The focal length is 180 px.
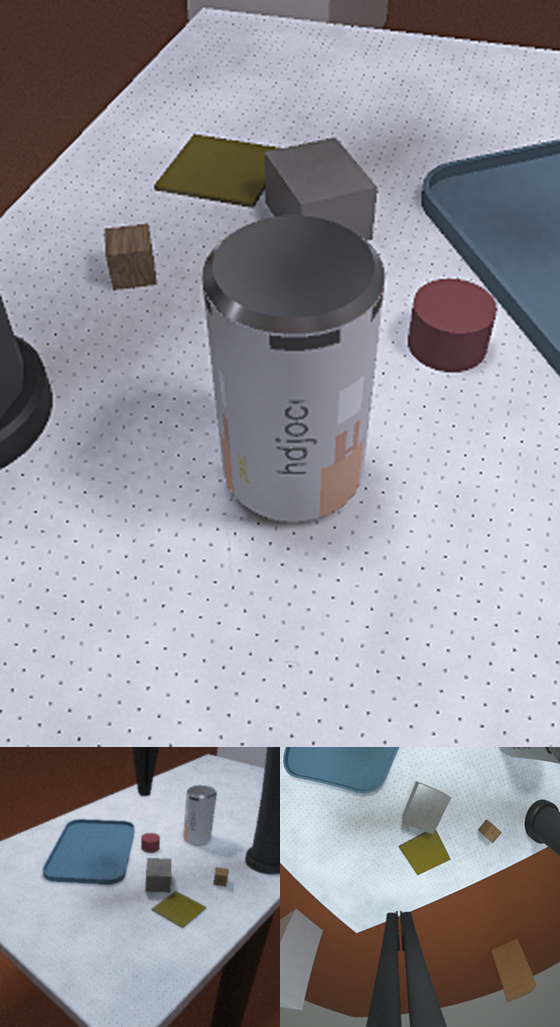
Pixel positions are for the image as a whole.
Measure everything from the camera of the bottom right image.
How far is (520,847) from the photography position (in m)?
0.329

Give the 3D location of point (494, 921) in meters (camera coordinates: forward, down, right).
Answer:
(1.606, 0.324, 0.720)

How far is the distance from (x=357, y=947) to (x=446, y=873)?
1.617m

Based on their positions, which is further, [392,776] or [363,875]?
[363,875]

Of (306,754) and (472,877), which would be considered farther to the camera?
(472,877)

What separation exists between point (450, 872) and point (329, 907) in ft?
0.927

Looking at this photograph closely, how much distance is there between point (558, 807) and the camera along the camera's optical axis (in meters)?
0.274

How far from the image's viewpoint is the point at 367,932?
1.514m

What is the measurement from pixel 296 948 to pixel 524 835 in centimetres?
151.4

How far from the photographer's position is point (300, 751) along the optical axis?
0.563 feet

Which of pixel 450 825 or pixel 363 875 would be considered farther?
pixel 363 875

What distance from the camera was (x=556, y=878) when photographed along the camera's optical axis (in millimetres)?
1355

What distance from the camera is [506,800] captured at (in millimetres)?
267

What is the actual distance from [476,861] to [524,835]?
0.389ft

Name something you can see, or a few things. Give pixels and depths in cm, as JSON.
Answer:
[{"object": "cube", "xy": [489, 831], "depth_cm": 27.5}, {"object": "tile", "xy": [424, 852], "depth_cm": 31.4}, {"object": "block", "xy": [425, 807], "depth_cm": 23.1}]

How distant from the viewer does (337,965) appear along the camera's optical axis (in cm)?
191.5

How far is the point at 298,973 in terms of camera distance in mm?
1002

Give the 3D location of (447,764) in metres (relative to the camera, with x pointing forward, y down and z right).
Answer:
(0.225, -0.183, 0.046)
